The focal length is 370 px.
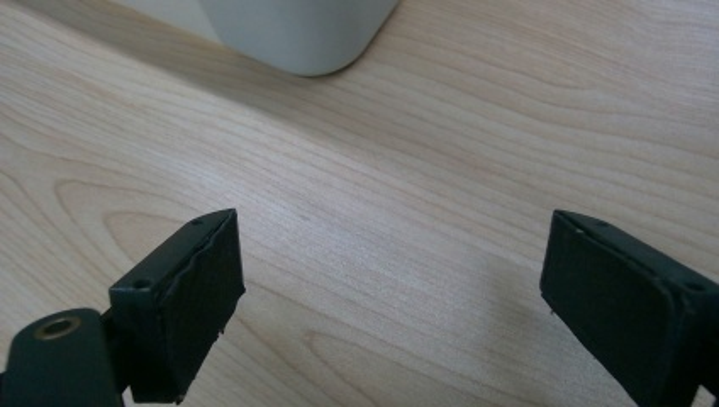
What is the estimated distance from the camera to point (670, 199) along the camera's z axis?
0.12m

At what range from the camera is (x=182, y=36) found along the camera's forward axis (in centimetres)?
17.3

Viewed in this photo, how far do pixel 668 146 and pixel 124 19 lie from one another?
243 mm

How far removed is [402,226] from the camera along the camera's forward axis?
0.417ft

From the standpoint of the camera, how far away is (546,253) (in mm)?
88

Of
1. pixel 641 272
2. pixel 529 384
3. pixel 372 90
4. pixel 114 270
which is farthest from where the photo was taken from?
pixel 372 90

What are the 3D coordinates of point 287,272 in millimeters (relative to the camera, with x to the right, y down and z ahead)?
(-24, 23, 124)

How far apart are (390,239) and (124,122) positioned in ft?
0.40

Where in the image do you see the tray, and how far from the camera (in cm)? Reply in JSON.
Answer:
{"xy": [297, 34], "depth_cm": 12.9}

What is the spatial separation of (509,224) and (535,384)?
49 mm

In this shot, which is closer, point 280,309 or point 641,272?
point 641,272

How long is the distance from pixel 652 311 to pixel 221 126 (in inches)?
5.75

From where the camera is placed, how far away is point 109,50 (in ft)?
0.57

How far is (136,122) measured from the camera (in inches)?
6.06

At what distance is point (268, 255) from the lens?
4.98 inches

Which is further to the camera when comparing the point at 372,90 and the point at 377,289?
the point at 372,90

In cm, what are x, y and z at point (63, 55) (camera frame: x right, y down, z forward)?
(-14.0, -7.0, 17.4)

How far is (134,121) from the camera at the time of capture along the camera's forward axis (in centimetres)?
15.4
